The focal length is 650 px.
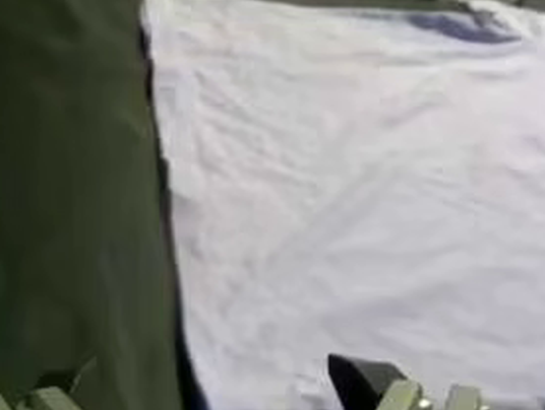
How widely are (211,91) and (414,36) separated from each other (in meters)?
0.269

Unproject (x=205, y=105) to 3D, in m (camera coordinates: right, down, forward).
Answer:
(-0.050, -0.072, 0.467)

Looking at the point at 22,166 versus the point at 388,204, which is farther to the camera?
the point at 388,204

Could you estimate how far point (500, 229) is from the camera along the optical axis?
0.446 m

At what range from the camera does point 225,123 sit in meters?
0.456

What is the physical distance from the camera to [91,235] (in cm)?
33.7

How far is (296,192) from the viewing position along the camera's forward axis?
1.374 ft

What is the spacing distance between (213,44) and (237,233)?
228 millimetres

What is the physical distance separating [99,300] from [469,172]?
0.303 metres

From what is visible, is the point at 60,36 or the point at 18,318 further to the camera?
the point at 60,36

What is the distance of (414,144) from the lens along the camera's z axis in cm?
50.4

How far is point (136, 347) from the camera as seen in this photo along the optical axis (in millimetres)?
291

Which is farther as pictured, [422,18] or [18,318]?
[422,18]

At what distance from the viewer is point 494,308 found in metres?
0.382

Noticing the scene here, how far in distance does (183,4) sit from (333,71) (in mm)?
148

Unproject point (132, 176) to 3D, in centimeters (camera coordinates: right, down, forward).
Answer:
(-8.5, -1.7, 38.6)

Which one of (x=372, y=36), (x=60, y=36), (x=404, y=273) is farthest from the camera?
(x=372, y=36)

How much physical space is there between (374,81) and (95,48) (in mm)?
235

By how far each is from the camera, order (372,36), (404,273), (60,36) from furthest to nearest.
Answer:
1. (372,36)
2. (60,36)
3. (404,273)

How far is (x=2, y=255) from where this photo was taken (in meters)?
0.308

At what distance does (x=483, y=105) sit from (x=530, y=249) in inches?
7.28

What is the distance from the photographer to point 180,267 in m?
0.338

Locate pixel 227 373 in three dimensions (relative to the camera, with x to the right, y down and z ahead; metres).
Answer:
(-0.021, 0.077, 0.293)
